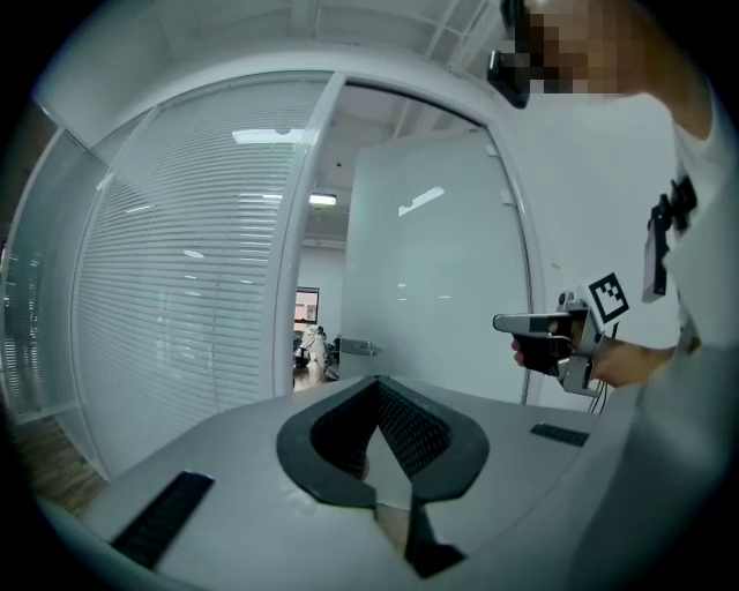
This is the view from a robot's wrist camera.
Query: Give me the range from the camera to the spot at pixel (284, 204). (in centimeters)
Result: 40.5
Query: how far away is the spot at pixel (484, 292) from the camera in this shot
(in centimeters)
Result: 62.9
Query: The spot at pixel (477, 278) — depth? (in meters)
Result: 0.648
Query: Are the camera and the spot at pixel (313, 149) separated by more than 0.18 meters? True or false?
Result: true
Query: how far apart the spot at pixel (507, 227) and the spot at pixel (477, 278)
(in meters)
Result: 0.286
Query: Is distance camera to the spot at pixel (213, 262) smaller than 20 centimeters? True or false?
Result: false
